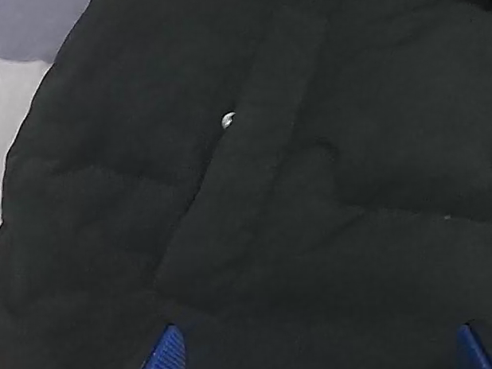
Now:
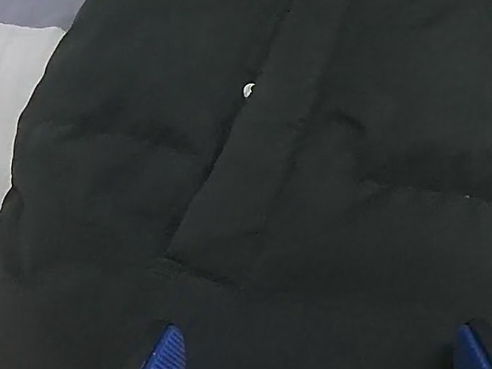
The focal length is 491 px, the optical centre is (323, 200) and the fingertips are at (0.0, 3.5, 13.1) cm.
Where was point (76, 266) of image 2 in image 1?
[63, 296]
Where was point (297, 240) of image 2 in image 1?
[279, 264]
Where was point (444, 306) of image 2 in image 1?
[433, 317]
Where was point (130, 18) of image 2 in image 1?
[110, 52]
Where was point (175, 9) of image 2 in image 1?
[155, 40]
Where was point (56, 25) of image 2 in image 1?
[41, 59]
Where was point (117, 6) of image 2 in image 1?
[99, 39]
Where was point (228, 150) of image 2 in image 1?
[210, 179]
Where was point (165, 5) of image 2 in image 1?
[144, 37]
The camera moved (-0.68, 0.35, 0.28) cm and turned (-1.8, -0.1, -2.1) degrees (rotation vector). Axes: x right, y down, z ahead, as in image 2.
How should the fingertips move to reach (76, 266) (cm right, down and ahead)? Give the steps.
Match in image 1: (63, 296)
Lens distortion: too large to triangulate
Depth ~ 14.2 cm
Right of the camera ~ -7.9 cm
Down from the camera ~ 2.1 cm
Offset = (right, down, depth) - fingertips = (-7.9, 2.1, 14.2) - (0.0, 3.5, 13.1) = (-7.9, -1.4, 1.1) cm
Between the fingers? no
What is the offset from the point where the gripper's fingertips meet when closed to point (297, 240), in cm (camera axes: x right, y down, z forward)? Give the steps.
Match in image 1: (279, 264)
Lens distortion: small
Corrected for the turn = (279, 264) rotated by (1.8, 0.1, 2.1) degrees = (278, 247)
Shift in x = 278 - 297 = -19 px
Pixels from centre = 278 - 323 = -45 px
Depth = (focal length * move right - pixels from centre * move ahead) / shift = (491 * (-0.68) - (-45) * 0.28) / (-19) = (-333.88 - (-12.6)) / (-19) = -321.28 / (-19) = 16.9 cm
Right of the camera = (x - centre x) * depth / focal length = (297 - 323) * 16.9 / 491 = -0.9 cm
Down from the camera = (y - centre y) * depth / focal length = (240 - 200) * 16.9 / 491 = 1.4 cm
Offset = (right, down, depth) - fingertips = (-0.9, 1.4, 16.9) - (0.0, 3.5, 13.1) = (-0.9, -2.1, 3.8) cm
Between the fingers? no
